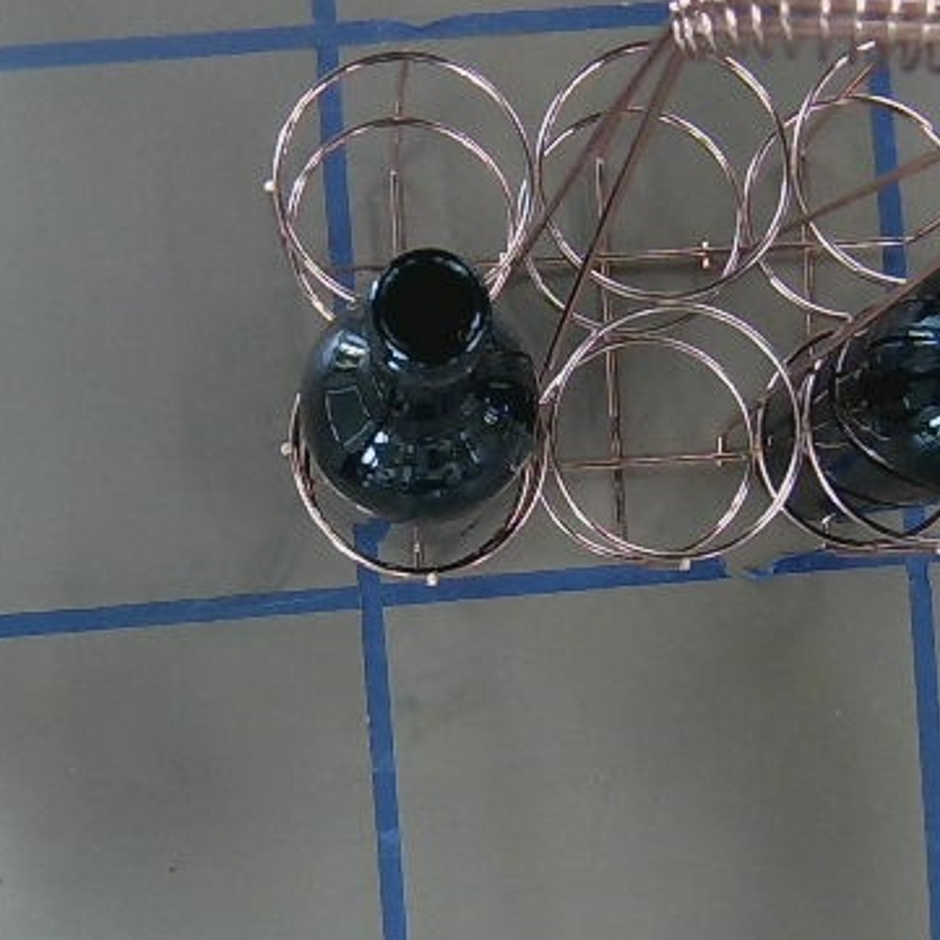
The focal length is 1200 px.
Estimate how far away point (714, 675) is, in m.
0.520
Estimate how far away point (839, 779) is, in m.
0.523
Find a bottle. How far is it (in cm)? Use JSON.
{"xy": [420, 391], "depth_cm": 28.7}
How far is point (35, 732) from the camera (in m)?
0.510
